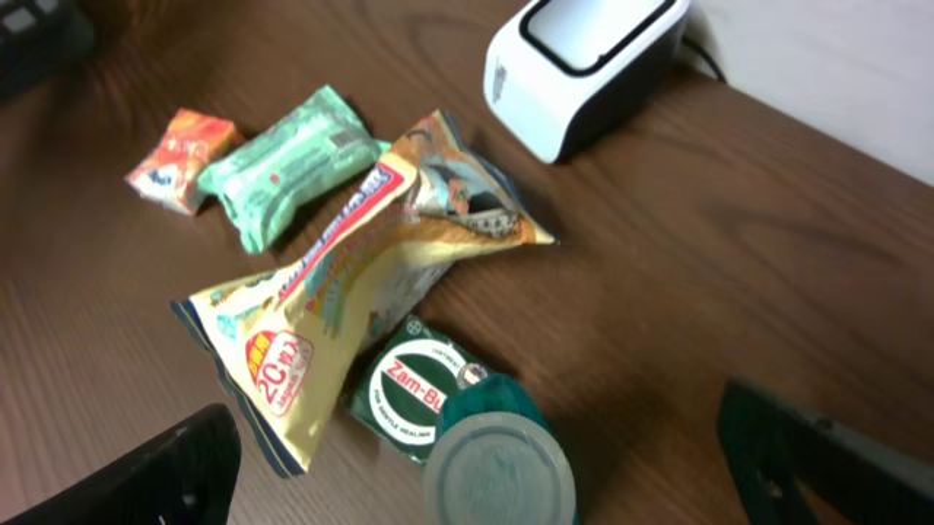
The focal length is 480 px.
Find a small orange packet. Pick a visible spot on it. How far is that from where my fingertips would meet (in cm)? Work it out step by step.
Where the fingertips would meet: pixel (461, 434), depth ≈ 9.5 cm
Small orange packet: pixel (199, 139), depth ≈ 34.5 cm
Forward = object depth - fingertip depth = 34.5 - 9.5 = 25.0 cm
Right of the fingertips ≈ -19.3 cm
Down from the fingertips ≈ -12.4 cm
Straight-line distance = √(forward² + right² + down²) = √(25.0² + (-19.3)² + (-12.4)²) = 33.9 cm
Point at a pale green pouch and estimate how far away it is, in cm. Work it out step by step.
Position in the image: (315, 148)
Opposite edges: (228, 214), (357, 116)
Span in pixels = √((357 - 228)² + (214 - 116)²) = 162 px
Physical span ≈ 11.6 cm
Distance = focal length × physical span / span in pixels = 480 × 11.6 / 162 = 34.4 cm
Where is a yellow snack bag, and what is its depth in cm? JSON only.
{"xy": [283, 323], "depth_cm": 21.5}
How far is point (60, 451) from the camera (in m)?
0.28
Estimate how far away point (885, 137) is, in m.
0.30
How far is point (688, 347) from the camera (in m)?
0.27
